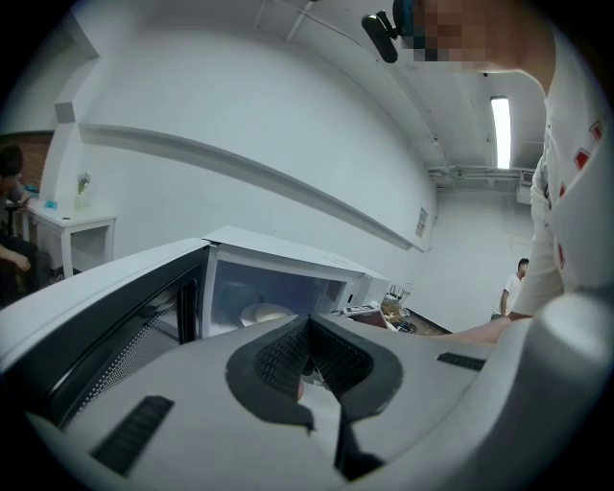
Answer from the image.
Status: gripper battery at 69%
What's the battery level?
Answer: The gripper battery is at 69%.
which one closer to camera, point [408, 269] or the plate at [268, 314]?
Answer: The plate at [268, 314]
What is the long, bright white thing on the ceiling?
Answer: A ceiling light
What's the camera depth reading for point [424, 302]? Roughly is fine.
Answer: About 8 ft
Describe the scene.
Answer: A wrist or hand-held camera looks past a black gripper toward an open white microwave in a room with white walls. A person stands close by on the right, and other people are visible at the far left and in the background. There is a small white table on the left and some clutter beyond the microwave.
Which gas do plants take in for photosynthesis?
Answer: Carbon dioxide
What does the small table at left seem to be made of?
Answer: It looks like white-painted wood, though it could be a similar board material.
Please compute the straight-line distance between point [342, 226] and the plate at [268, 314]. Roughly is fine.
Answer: About 5 ft
